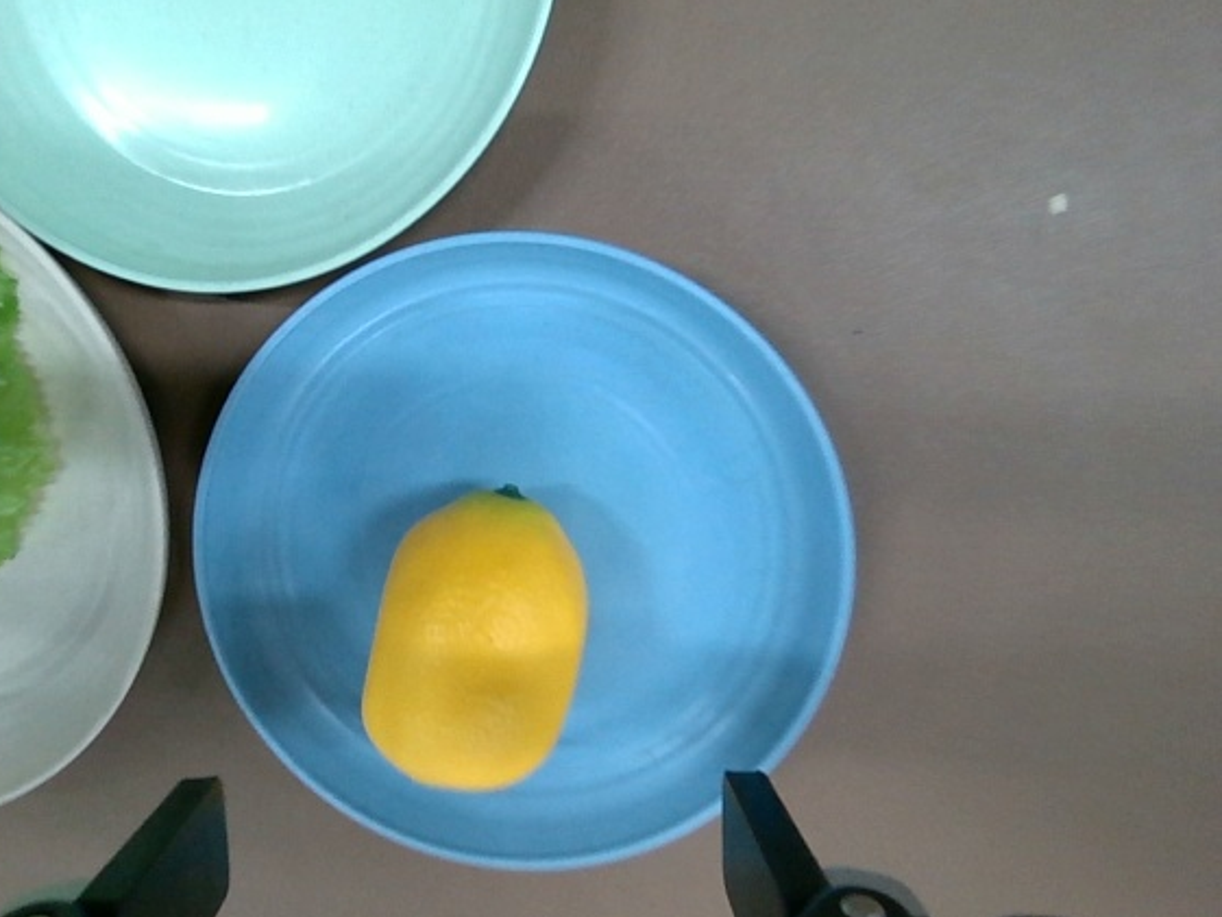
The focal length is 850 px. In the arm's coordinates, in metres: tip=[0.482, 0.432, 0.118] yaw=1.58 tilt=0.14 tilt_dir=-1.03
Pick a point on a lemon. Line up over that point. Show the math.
Lemon: pixel (484, 604)
Where the gripper would land: (511, 674)
Error right in the image ≈ -0.007 m
Error up in the image ≈ 0.018 m
Image right, in the arm's axes = (cos(yaw), sin(yaw)) = (cos(1.58), sin(1.58)) = (-0.009, 1.000)
Image up, in the arm's axes = (-sin(yaw), cos(yaw)) = (-1.000, -0.009)
Move = error right · image right + error up · image up = -0.007 · (-0.009, 1.000) + 0.018 · (-1.000, -0.009) = (-0.018, -0.007) m
New position = tip + move = (0.482, 0.432) + (-0.018, -0.007) = (0.464, 0.425) m
Length of the move = √((-0.018)² + (-0.007)²) = 0.019 m
Lined up before the move (within 0.02 m)? 0.019 < 0.02, so yes
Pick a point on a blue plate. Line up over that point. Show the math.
Blue plate: pixel (560, 369)
Where the gripper would land: (511, 674)
Error right in the image ≈ 0.010 m
Error up in the image ≈ 0.076 m
Image right, in the arm's axes = (cos(yaw), sin(yaw)) = (cos(1.58), sin(1.58)) = (-0.009, 1.000)
Image up, in the arm's axes = (-sin(yaw), cos(yaw)) = (-1.000, -0.009)
Move = error right · image right + error up · image up = 0.010 · (-0.009, 1.000) + 0.076 · (-1.000, -0.009) = (-0.076, 0.009) m
New position = tip + move = (0.482, 0.432) + (-0.076, 0.009) = (0.406, 0.441) m
Length of the move = √((-0.076)² + 0.009²) = 0.077 m
Lined up before the move (within 0.02 m)? 0.077 ≥ 0.02, so no
